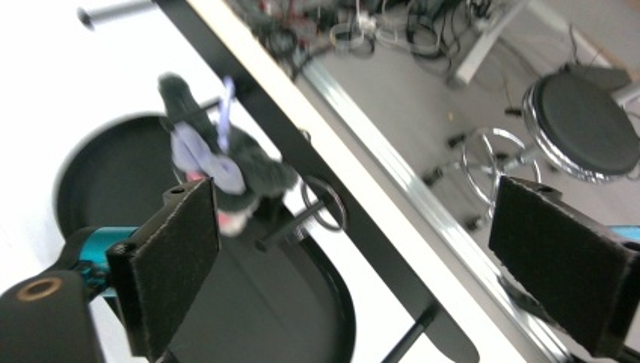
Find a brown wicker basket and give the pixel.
No brown wicker basket visible.
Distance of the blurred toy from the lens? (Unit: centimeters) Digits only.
18.0
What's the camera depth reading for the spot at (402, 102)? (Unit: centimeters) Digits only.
132.3
